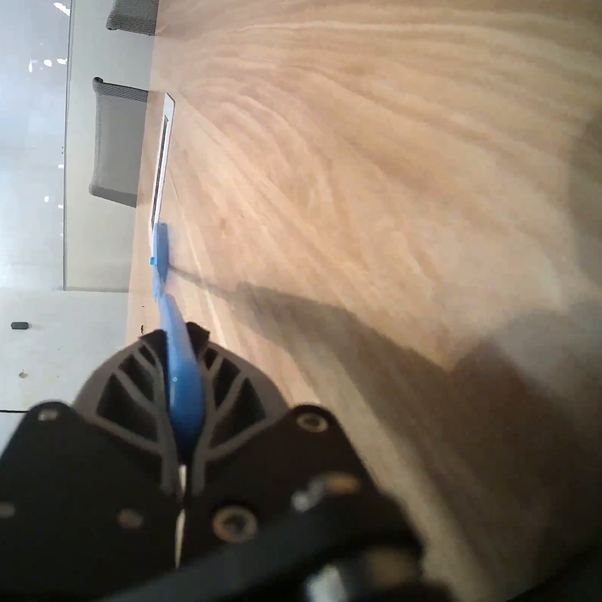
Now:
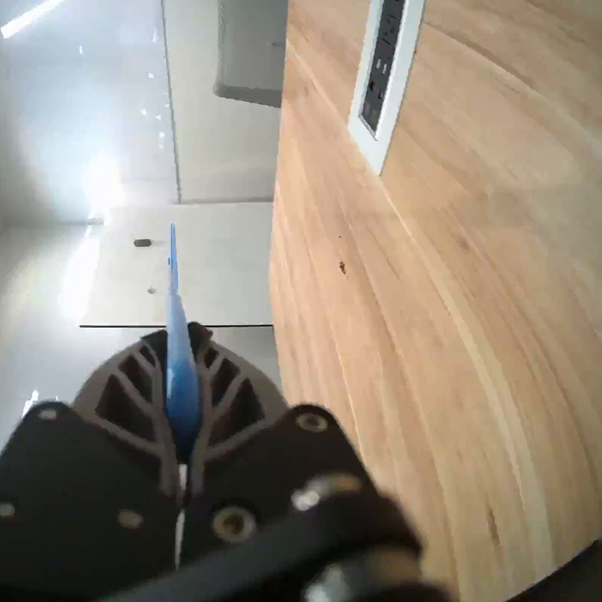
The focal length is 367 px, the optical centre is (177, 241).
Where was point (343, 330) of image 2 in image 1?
hidden
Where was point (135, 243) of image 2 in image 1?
[13, 325]
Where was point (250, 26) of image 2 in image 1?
[119, 144]
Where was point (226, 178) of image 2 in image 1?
[111, 269]
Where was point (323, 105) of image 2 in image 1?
[145, 212]
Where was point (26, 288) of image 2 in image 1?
out of view
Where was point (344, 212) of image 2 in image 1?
[144, 288]
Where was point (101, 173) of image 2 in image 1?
out of view
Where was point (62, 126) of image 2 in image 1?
out of view
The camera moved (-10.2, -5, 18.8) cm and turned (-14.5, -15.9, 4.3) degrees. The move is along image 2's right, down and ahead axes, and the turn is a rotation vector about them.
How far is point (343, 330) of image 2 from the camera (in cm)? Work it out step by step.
Same point in image 1: hidden, so can't triangulate
Estimated depth ~ 51.3 cm
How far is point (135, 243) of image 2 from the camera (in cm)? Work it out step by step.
Same point in image 1: (13, 325)
Lens distortion: small
Without the rotation = (13, 325) rotated by (14.5, 15.9, -4.3) degrees = (130, 235)
Shift in y = 235 - 243 = -8 px, too small to triangulate
Estimated depth ~ 293.2 cm
